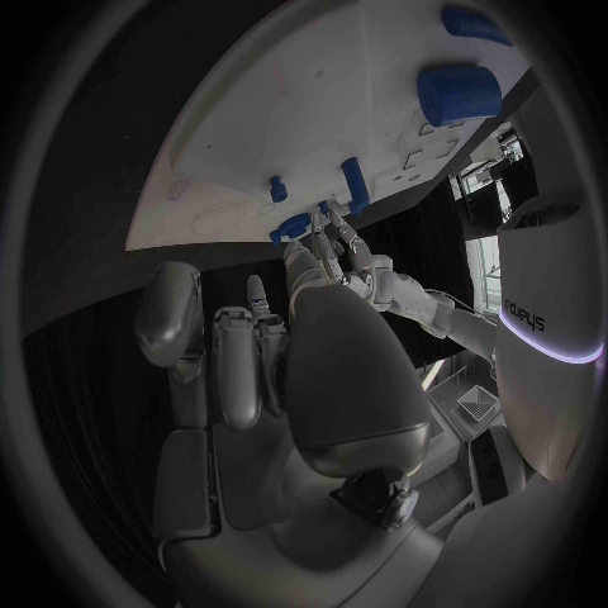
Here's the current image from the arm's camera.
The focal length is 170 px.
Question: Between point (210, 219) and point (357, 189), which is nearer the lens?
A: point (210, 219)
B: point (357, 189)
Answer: B

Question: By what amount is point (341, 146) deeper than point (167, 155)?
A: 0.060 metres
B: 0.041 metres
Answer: B

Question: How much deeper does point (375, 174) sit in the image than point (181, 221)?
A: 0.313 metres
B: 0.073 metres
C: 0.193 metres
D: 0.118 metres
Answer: B

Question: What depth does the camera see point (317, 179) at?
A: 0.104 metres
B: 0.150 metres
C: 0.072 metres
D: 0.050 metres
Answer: B

